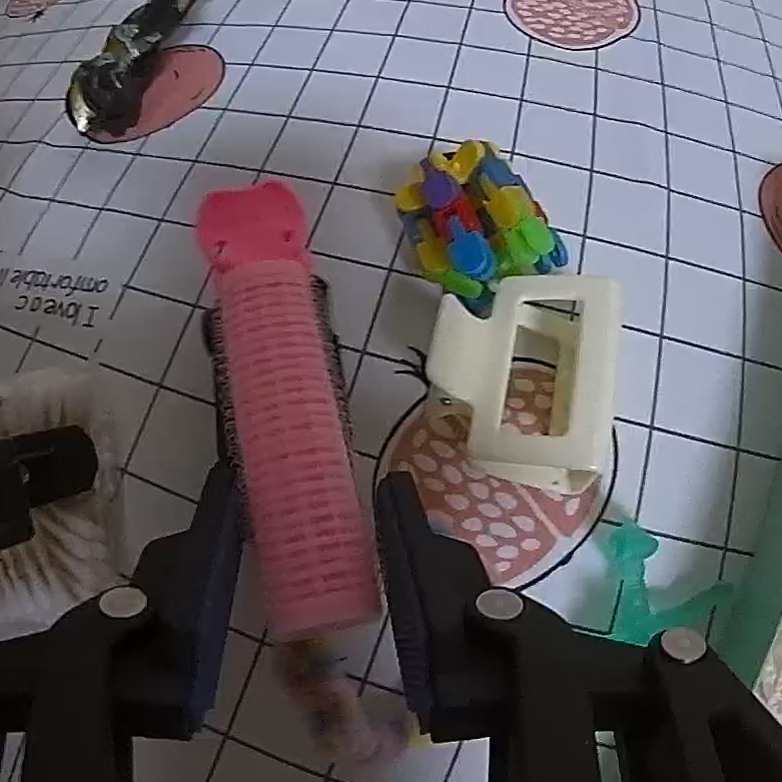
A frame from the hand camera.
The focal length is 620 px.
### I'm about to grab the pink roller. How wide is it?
22 millimeters

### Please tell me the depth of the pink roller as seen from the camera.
112 millimeters

